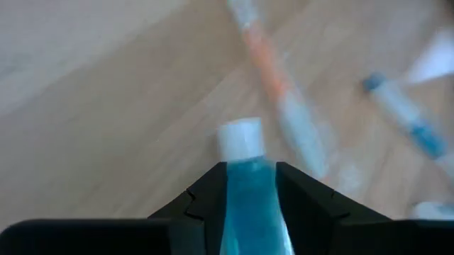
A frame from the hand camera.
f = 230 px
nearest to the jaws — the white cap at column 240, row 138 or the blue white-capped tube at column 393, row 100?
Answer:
white cap
